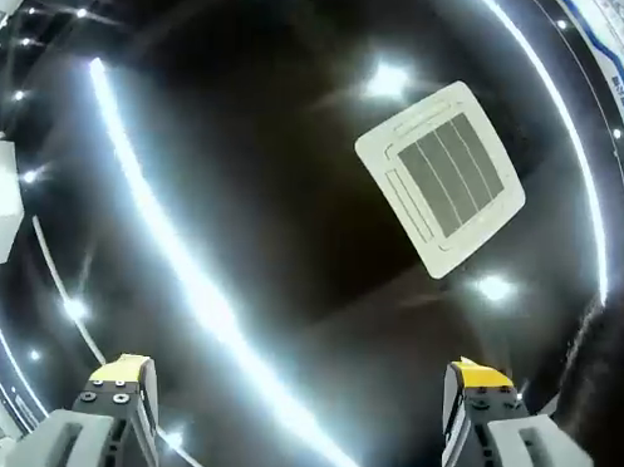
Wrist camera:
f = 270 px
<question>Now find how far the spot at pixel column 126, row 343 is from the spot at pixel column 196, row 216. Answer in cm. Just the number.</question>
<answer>157</answer>
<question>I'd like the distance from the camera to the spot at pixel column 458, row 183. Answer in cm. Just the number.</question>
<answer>137</answer>
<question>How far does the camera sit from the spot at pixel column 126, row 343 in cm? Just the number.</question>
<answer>198</answer>
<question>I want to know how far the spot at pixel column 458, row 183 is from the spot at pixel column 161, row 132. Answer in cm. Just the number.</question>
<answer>216</answer>
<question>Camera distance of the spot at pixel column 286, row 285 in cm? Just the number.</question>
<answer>186</answer>
